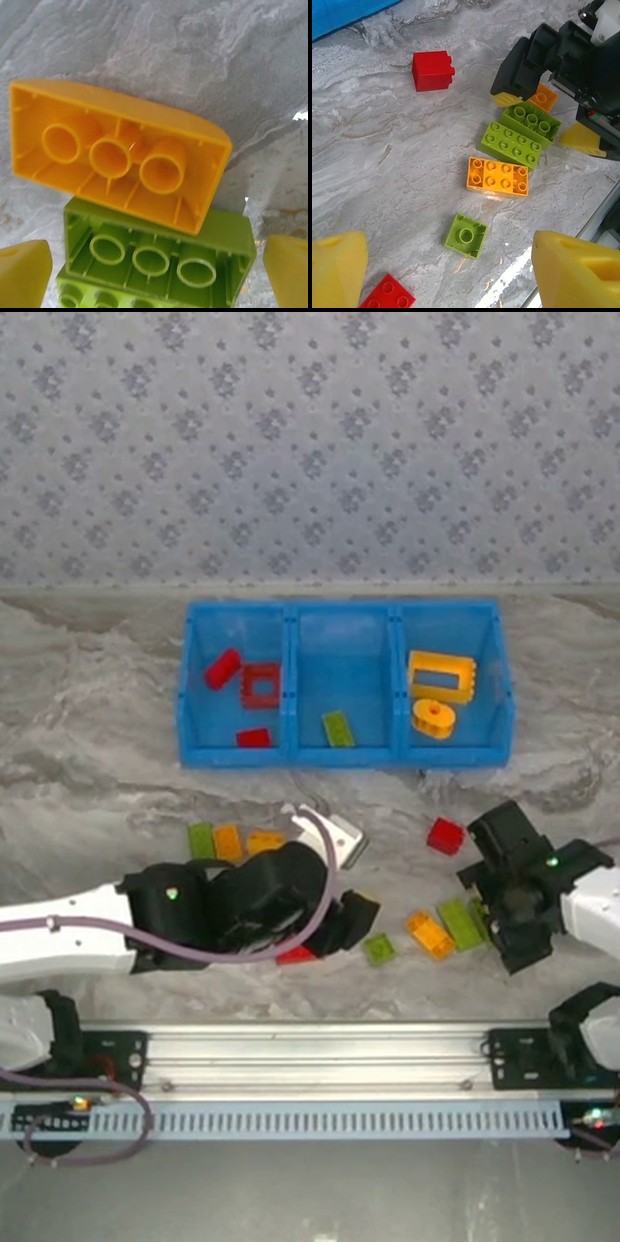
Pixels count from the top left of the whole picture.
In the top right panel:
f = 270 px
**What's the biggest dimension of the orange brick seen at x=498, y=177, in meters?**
About 0.062 m.

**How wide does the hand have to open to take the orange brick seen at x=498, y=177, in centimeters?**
Roughly 3.3 cm.

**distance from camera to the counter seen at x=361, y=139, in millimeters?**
Around 278 mm.

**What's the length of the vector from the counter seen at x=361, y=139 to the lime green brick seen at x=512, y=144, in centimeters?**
Best guess: 15.9 cm.

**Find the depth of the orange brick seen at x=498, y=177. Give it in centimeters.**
26.8 cm, roughly.

